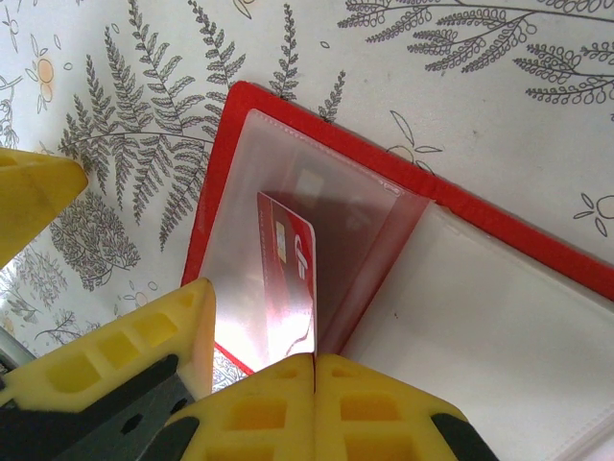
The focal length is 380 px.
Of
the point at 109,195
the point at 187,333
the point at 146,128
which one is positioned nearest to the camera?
the point at 187,333

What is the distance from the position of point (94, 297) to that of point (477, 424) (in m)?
0.196

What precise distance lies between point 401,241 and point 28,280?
9.85 inches

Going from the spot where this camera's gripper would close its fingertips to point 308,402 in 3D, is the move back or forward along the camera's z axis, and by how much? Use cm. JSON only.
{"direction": "back", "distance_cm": 2.6}

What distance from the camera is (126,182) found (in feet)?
0.560

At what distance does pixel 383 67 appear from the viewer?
0.345 ft

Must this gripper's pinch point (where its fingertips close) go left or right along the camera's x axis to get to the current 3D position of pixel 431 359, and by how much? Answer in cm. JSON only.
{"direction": "right", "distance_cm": 3.5}

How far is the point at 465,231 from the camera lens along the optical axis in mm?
99

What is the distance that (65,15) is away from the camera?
16.5cm

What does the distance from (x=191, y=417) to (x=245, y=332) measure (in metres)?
0.087

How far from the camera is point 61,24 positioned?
16.8 cm

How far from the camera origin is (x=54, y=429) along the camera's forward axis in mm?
81

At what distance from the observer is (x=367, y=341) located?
0.120 m

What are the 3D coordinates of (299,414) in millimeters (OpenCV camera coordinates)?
(-2, 32, 64)

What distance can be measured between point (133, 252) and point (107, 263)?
2.4cm

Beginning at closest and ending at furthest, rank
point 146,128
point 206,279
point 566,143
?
1. point 566,143
2. point 206,279
3. point 146,128

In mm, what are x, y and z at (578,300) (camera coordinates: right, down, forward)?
(64, 16, 87)

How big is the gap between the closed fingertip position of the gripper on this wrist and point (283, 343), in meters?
0.045

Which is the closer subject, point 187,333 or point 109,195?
point 187,333

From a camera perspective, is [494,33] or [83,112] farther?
[83,112]

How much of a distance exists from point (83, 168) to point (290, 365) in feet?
0.524

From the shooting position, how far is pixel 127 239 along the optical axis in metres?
0.180

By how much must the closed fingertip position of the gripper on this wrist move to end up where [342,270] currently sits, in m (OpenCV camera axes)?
(0.009, -0.023, 0.026)

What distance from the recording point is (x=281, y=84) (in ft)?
0.399

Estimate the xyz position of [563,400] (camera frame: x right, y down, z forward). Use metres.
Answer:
(0.065, 0.044, 0.094)

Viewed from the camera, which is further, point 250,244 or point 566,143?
point 250,244

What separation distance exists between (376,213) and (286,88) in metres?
0.050
